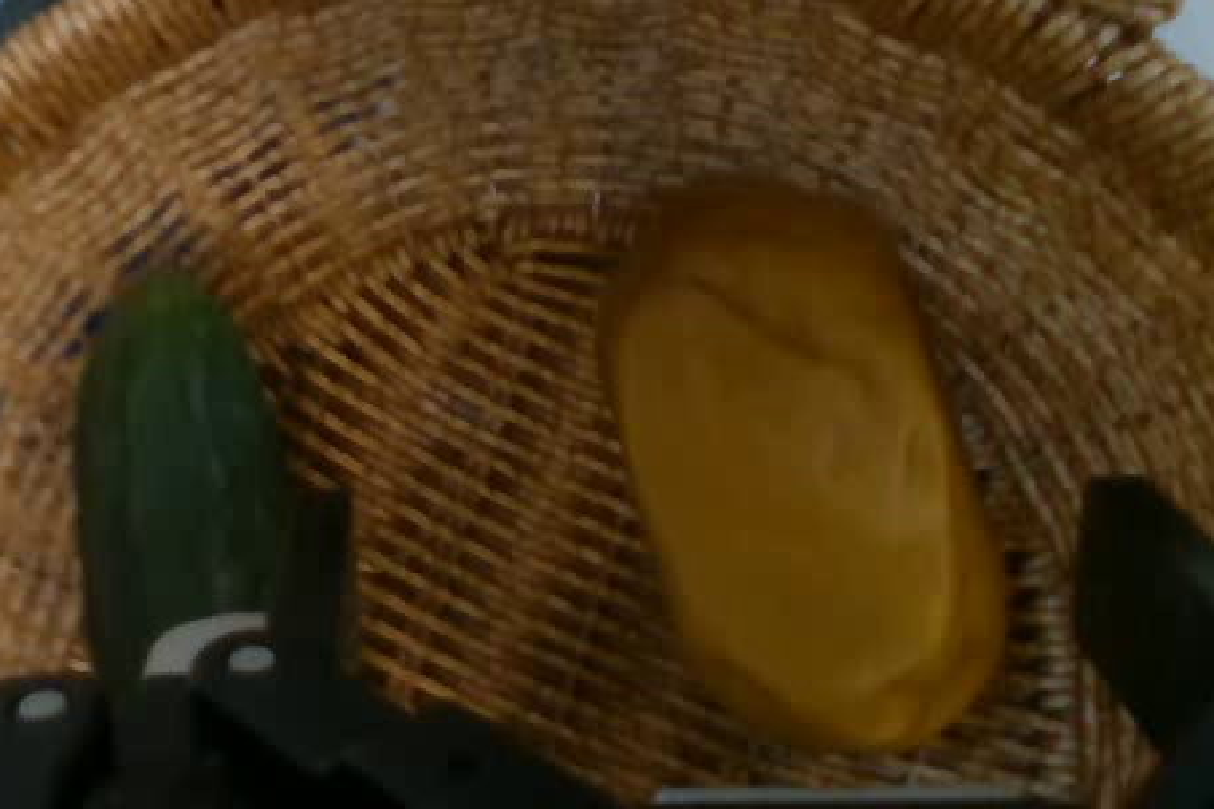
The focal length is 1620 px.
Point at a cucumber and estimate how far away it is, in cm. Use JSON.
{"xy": [180, 459], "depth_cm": 26.9}
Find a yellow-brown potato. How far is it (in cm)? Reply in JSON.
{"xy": [807, 491], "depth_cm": 23.0}
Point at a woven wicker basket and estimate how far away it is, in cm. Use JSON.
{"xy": [395, 97], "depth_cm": 28.6}
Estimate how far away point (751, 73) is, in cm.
27.3
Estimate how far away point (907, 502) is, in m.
0.225
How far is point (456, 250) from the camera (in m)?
0.302
